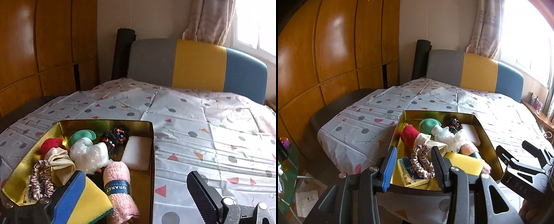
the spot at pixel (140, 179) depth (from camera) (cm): 23.8
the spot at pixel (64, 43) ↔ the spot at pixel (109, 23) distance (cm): 54.8
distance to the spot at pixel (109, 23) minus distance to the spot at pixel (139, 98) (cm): 63.2
